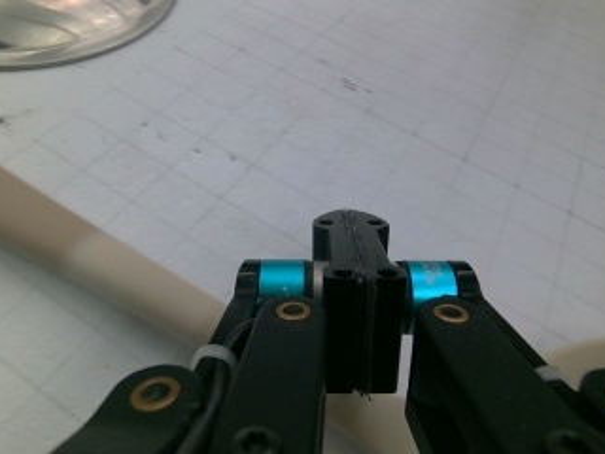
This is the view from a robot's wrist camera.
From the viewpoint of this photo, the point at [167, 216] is 14.3 centimetres away.
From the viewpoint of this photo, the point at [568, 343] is 13.6 centimetres away.
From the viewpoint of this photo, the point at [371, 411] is 9.1 centimetres away.
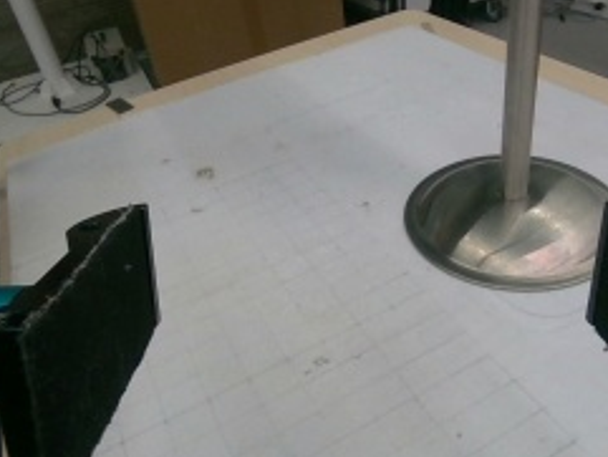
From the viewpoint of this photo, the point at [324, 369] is 30.3 centimetres away.
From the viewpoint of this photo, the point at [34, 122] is 229.1 centimetres away.
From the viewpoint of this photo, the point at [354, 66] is 61.7 centimetres away.
